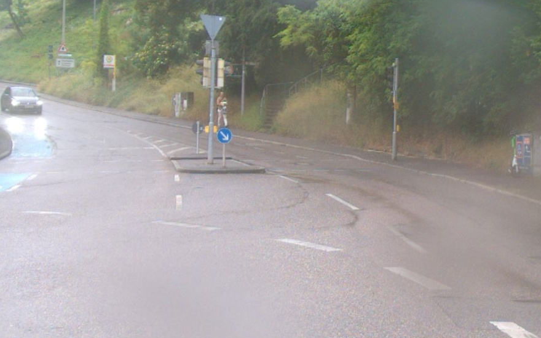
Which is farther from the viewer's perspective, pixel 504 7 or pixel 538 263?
pixel 504 7

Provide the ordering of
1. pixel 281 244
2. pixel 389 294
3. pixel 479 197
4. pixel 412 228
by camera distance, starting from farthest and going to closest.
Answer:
pixel 479 197 > pixel 412 228 > pixel 281 244 > pixel 389 294

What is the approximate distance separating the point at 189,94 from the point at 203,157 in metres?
26.1

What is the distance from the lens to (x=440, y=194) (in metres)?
21.7

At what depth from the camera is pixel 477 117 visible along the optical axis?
32.1m

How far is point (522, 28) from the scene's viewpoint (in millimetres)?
23077

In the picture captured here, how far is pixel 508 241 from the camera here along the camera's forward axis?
1390 centimetres

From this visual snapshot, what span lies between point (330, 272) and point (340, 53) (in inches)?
1221

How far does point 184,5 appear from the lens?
182 ft

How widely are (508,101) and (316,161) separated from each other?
697cm

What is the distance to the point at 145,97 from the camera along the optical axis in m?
65.7

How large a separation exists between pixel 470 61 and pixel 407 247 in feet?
58.1

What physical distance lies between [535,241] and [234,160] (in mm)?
19432

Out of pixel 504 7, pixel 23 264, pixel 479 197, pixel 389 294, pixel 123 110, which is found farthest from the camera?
pixel 123 110

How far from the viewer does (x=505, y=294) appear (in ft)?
32.0

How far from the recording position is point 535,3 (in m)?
21.7

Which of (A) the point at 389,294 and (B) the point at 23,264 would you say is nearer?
(A) the point at 389,294

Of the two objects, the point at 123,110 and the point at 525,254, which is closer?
the point at 525,254

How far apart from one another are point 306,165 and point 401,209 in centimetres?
1372

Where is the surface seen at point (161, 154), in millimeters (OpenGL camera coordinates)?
(-3742, 486, -35056)

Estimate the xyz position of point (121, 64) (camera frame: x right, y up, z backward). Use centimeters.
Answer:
(-1118, 757, -7669)

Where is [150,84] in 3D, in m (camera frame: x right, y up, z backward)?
(-8.03, 5.43, -68.02)

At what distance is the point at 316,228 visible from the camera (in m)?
15.3
